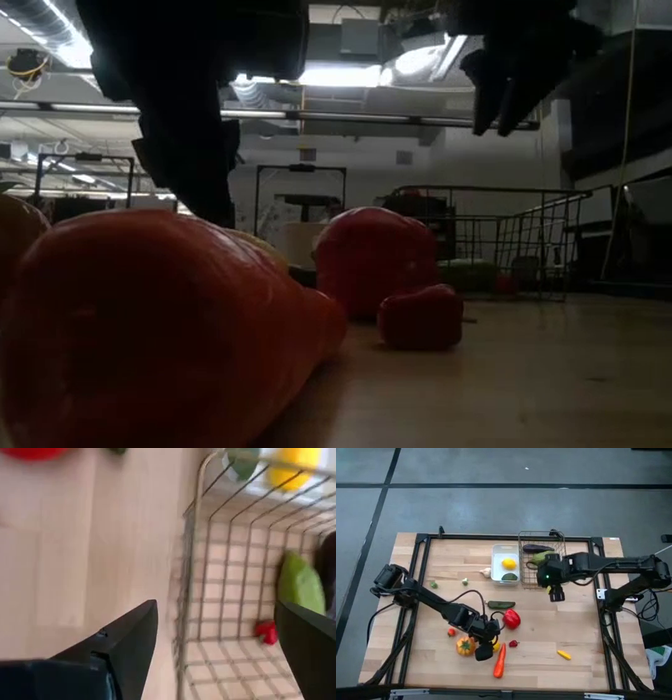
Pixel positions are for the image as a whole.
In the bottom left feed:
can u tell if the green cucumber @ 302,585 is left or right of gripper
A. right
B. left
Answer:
A
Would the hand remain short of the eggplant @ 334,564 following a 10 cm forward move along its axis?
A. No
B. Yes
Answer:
B
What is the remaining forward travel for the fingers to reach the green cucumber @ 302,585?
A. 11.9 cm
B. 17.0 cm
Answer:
B
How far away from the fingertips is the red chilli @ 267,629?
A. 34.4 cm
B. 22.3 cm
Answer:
B
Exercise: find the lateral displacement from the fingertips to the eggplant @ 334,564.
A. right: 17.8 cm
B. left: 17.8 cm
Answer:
A
